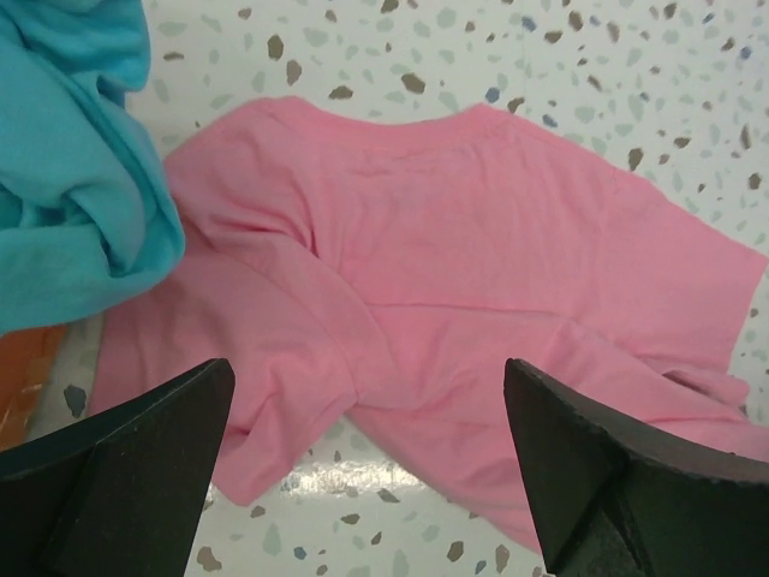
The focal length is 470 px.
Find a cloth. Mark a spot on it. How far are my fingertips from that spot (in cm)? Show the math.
Where the fingertips would meet: pixel (366, 369), depth ≈ 14.8 cm
Cloth: pixel (369, 267), depth ≈ 36.3 cm
Ahead = object depth − fingertip depth = 36.3 − 14.8 = 21.5 cm
Right of the fingertips ≈ -1.0 cm
Down from the fingertips ≈ -4.4 cm
Distance = √(ahead² + right² + down²) = √(21.5² + (-1.0)² + (-4.4)²) = 22.0 cm
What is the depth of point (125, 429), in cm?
8.9
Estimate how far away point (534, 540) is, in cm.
37.2
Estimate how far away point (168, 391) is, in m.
0.113
